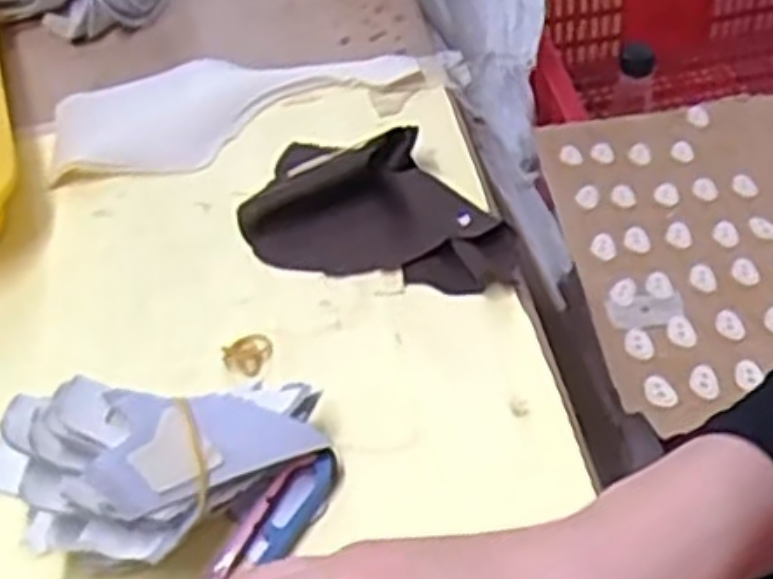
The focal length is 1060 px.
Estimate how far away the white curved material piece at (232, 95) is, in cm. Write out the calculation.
Endpoints: (47, 171), (422, 64)
Physical size ≈ 21.7 cm
Size in pixels = sqrt((422 - 47)^2 + (171 - 64)^2) = 390 px
Depth = focal length * physical size / size in pixels = 1060 * 21.7 / 390 = 59.0 cm
